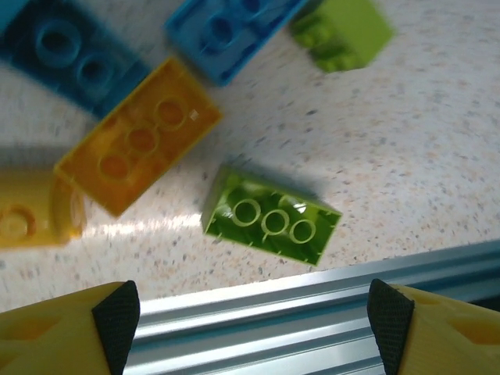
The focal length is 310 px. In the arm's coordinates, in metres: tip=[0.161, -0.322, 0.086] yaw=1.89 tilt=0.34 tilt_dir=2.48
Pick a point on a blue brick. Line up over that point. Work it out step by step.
Blue brick: at (52, 41)
Where the gripper would land: (222, 229)
Gap right in the image ≈ -0.057 m
Gap up in the image ≈ 0.078 m
Image right, in the arm's axes = (cos(yaw), sin(yaw)) = (cos(1.89), sin(1.89)) = (-0.314, 0.949)
Image up, in the arm's axes = (-sin(yaw), cos(yaw)) = (-0.949, -0.314)
Move = gap right × image right + gap up × image up = -0.057 × (-0.314, 0.949) + 0.078 × (-0.949, -0.314) = (-0.056, -0.079) m
Target = tip + move = (0.161, -0.322) + (-0.056, -0.079) = (0.105, -0.401) m
Distance to move = √((-0.056)² + (-0.079)²) = 0.097 m
Already lined up (within 0.02 m)? 0.097 ≥ 0.02, so no
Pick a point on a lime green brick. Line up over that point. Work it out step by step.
Lime green brick: at (251, 211)
Where the gripper would land: (222, 229)
Gap right in the image ≈ 0.015 m
Gap up in the image ≈ 0.007 m
Image right, in the arm's axes = (cos(yaw), sin(yaw)) = (cos(1.89), sin(1.89)) = (-0.314, 0.949)
Image up, in the arm's axes = (-sin(yaw), cos(yaw)) = (-0.949, -0.314)
Move = gap right × image right + gap up × image up = 0.015 × (-0.314, 0.949) + 0.007 × (-0.949, -0.314) = (-0.011, 0.012) m
Target = tip + move = (0.161, -0.322) + (-0.011, 0.012) = (0.150, -0.310) m
Distance to move = √((-0.011)² + 0.012²) = 0.016 m
Already lined up (within 0.02 m)? 0.016 < 0.02, so yes
